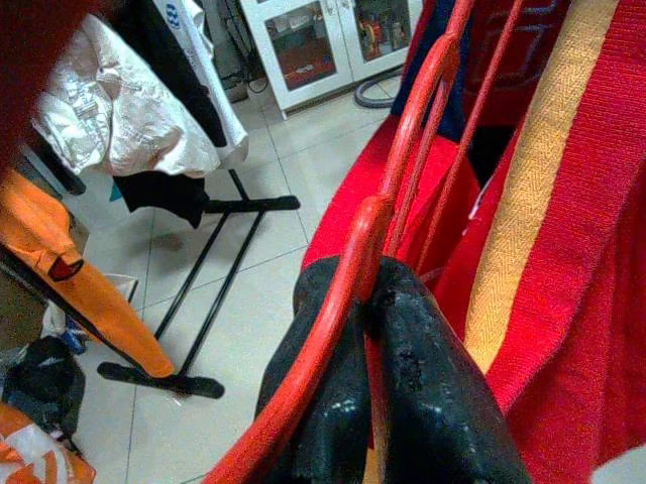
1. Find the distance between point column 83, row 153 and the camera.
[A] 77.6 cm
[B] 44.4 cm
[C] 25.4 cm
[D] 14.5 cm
[A] 77.6 cm
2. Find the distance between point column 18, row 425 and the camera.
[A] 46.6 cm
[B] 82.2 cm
[B] 82.2 cm
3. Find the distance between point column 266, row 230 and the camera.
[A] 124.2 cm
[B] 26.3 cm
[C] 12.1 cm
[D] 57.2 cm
[A] 124.2 cm
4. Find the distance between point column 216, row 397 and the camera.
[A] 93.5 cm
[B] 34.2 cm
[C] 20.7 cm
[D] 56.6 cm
[A] 93.5 cm
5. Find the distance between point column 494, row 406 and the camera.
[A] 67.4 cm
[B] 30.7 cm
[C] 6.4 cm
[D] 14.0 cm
[C] 6.4 cm
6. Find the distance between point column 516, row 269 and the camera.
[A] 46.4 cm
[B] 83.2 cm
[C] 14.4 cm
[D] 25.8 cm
[C] 14.4 cm
